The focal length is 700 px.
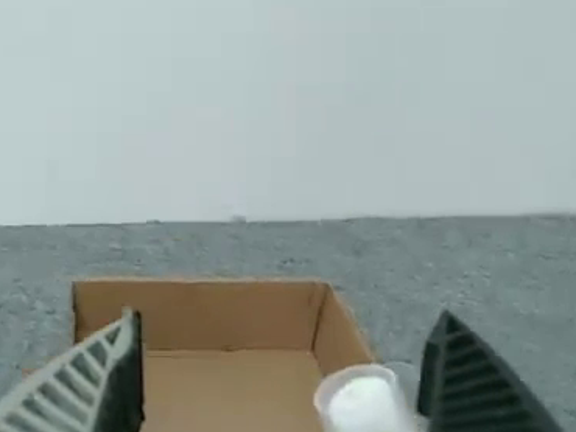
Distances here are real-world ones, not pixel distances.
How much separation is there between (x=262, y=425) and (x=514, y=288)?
273mm

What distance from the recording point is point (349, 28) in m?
0.613

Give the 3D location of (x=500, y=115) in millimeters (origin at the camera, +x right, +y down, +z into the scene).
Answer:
(206, -98, 710)

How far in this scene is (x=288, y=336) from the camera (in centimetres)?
52.0

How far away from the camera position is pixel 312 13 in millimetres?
594

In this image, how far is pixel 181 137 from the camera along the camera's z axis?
624 millimetres

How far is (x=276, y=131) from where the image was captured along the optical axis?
0.647 meters

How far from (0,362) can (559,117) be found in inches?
22.50

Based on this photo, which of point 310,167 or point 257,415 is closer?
point 257,415

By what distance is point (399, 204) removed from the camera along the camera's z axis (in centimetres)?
72.9

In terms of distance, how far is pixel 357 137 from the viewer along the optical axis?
0.677 meters

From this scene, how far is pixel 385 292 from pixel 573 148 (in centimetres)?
29.9

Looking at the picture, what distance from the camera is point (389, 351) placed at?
1.771 ft

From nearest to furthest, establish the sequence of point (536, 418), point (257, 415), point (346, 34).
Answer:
1. point (536, 418)
2. point (257, 415)
3. point (346, 34)

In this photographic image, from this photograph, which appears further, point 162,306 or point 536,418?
point 162,306

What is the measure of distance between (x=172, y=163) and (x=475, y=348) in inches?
21.34

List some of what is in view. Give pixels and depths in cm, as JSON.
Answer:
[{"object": "box", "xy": [204, 393], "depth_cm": 47.2}]

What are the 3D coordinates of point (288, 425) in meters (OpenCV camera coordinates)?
(0.000, 0.136, 0.459)
